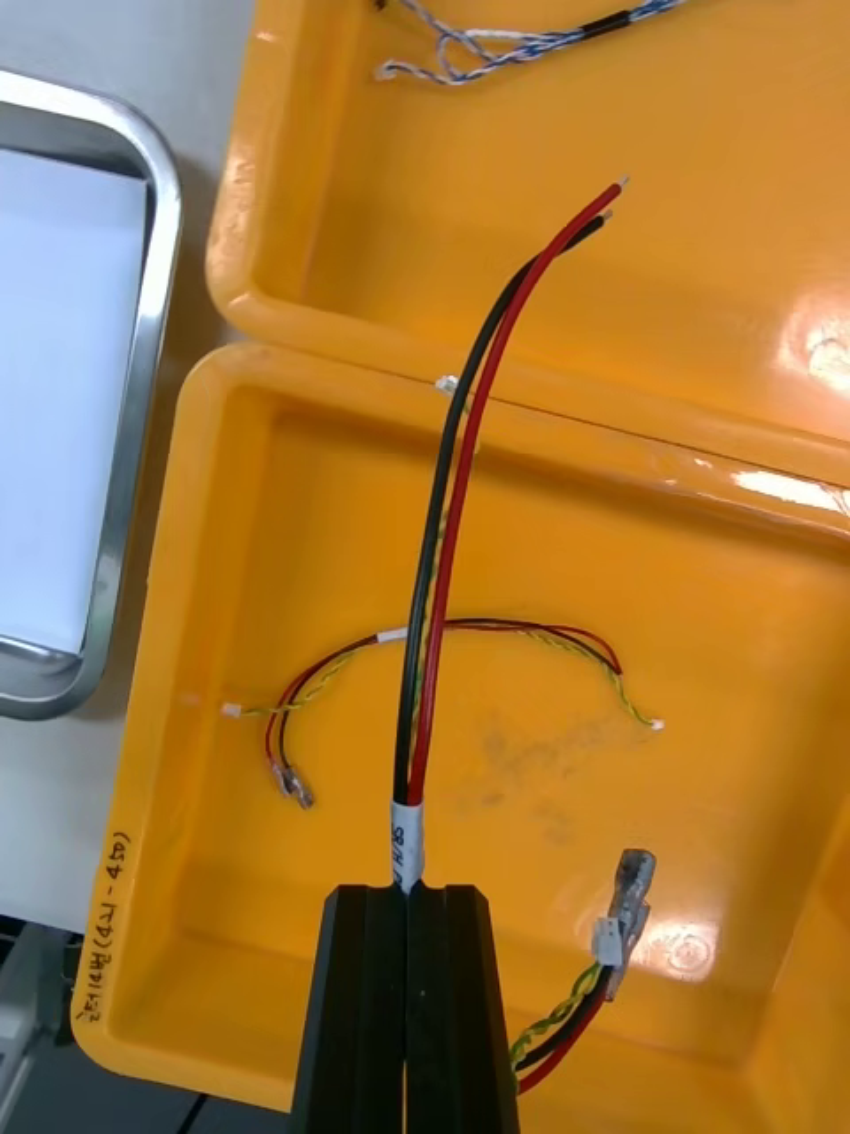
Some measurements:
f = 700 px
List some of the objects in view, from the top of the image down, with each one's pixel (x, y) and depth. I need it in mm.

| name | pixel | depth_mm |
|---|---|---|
| blue and white cable | [491, 50] | 277 |
| metal tray | [36, 116] | 269 |
| yellow plastic tray | [363, 220] | 292 |
| white paper sheet | [71, 236] | 296 |
| yellow plastic tray | [296, 489] | 313 |

